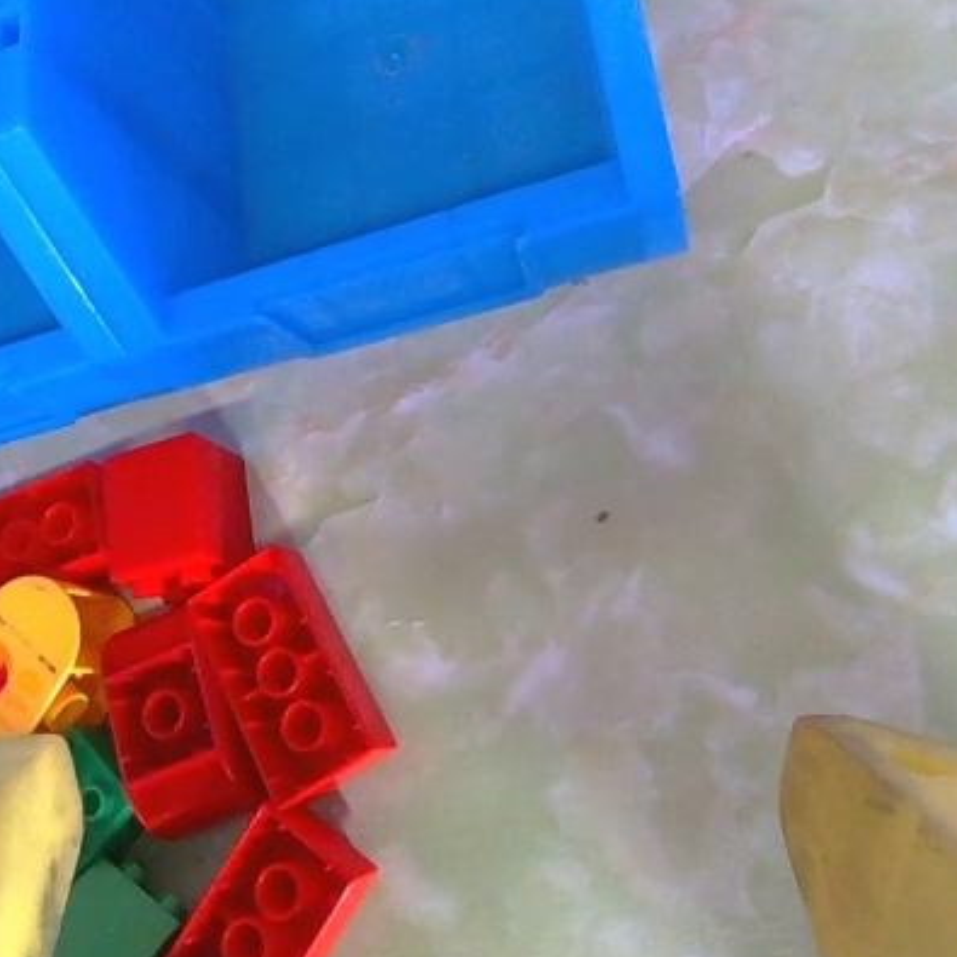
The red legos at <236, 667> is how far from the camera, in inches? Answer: 10.4 inches.
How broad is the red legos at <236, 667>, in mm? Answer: 36 millimeters.
